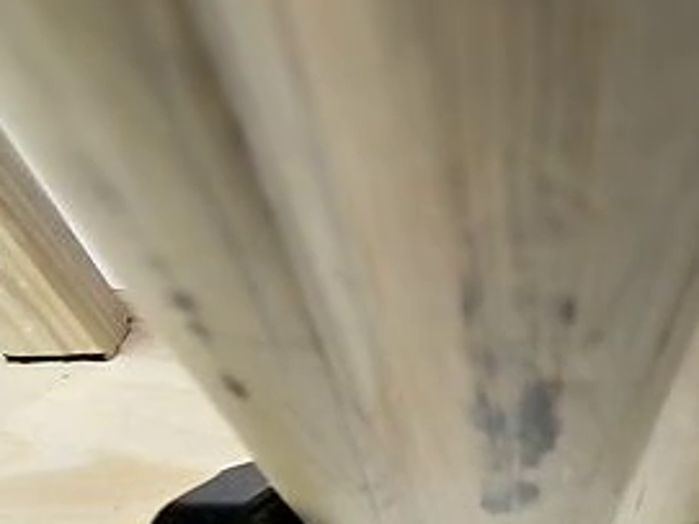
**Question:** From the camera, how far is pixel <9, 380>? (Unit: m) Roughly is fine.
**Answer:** 0.23

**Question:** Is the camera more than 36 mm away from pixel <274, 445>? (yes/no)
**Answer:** yes

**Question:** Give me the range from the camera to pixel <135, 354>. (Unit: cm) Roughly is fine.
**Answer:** 23

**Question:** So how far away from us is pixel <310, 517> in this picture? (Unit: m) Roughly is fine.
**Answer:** 0.08

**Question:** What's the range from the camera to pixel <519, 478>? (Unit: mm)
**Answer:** 61

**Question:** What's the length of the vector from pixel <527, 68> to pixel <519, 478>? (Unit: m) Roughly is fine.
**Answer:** 0.04

